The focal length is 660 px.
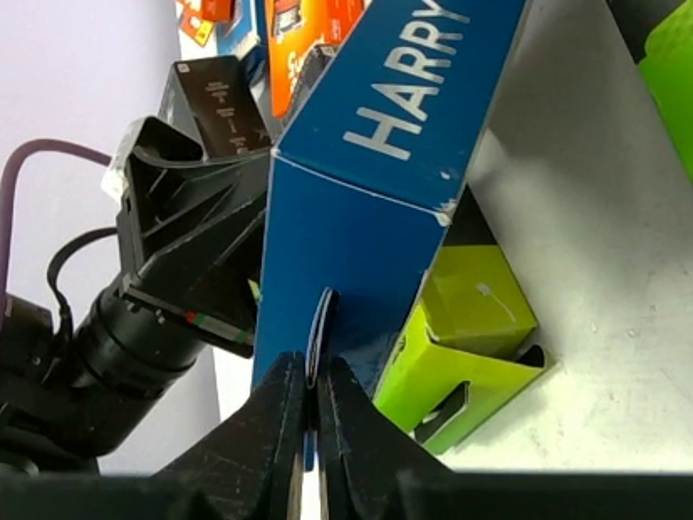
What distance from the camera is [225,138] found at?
49.3 cm

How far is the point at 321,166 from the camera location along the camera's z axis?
121 mm

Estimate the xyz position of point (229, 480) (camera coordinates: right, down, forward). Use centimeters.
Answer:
(-1.4, 2.6, 7.7)

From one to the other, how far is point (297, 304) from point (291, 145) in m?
0.04

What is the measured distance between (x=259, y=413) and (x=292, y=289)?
4.4 cm

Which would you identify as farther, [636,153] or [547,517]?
[636,153]

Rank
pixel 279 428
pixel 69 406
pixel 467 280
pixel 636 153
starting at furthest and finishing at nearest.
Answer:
pixel 69 406, pixel 467 280, pixel 636 153, pixel 279 428

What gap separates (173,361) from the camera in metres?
0.31

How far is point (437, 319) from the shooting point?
0.27 m

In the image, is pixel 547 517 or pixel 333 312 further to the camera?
pixel 333 312

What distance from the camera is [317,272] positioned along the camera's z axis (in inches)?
5.43

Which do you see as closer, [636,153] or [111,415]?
[636,153]

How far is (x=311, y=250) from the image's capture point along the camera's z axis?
0.440ft

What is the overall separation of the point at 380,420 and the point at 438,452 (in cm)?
25.7

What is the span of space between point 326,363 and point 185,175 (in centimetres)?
18.5

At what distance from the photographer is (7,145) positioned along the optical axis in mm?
757

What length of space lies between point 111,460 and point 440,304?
23.46 inches

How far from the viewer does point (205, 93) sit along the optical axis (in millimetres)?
501

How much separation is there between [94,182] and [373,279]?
737 millimetres

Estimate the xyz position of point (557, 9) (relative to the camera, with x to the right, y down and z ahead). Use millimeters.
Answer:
(84, -100, 270)

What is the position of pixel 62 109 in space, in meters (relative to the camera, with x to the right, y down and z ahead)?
(-0.346, -0.183, 0.792)

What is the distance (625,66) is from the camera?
244mm

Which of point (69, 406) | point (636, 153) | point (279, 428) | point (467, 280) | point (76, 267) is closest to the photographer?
point (279, 428)
